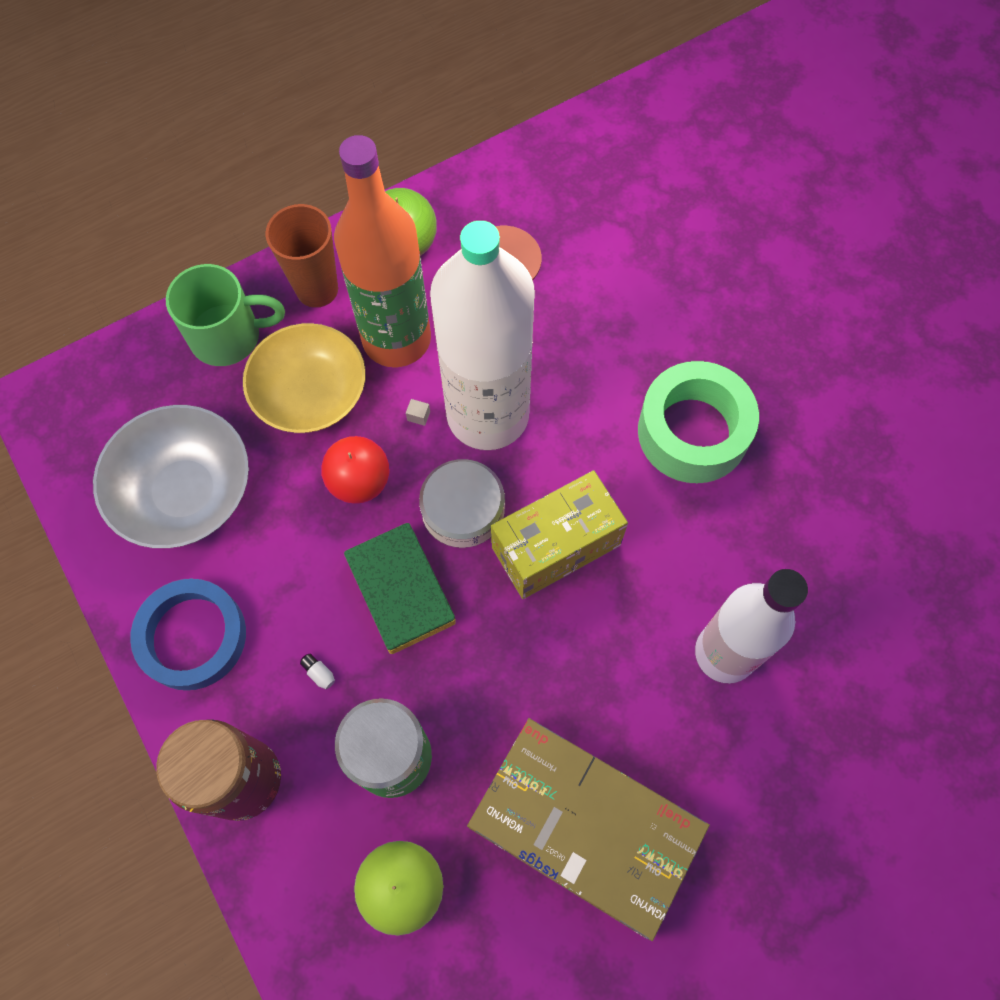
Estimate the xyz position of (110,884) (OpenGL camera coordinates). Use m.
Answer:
(-0.570, -0.563, -1.473)

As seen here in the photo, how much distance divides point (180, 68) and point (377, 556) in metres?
1.470

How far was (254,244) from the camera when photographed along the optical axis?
73.33 inches

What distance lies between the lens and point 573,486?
0.961 metres

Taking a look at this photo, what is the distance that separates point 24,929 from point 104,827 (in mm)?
170

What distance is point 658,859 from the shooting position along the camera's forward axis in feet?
2.837

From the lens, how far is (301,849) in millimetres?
915

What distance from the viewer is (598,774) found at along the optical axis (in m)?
0.890

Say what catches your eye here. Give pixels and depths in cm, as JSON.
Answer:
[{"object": "cup", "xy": [303, 239], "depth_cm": 107.7}, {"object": "jar", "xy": [218, 771], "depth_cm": 80.2}]

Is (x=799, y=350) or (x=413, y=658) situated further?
(x=799, y=350)

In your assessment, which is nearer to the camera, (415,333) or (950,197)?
(415,333)

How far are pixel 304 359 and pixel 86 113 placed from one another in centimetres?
123.1

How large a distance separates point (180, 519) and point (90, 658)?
69.3 centimetres

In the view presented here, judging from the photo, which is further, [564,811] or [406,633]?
[406,633]

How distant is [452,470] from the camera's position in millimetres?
1007

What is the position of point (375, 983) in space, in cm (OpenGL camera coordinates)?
(-10.8, -42.1, -87.5)

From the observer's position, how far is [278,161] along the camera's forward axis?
1.929 metres

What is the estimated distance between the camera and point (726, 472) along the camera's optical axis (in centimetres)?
103.1
